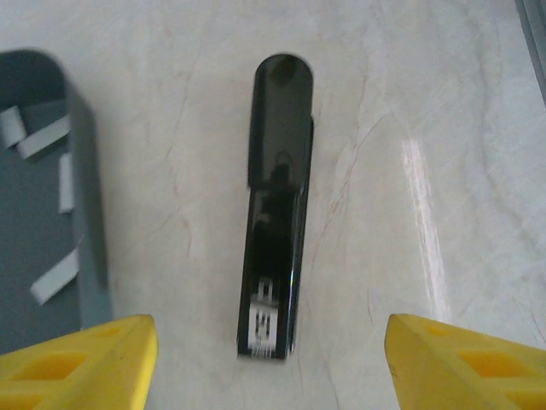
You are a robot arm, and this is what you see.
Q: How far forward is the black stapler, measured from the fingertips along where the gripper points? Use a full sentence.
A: The black stapler lies ahead of the gripper tips, along the gripper axis, by 8 cm.
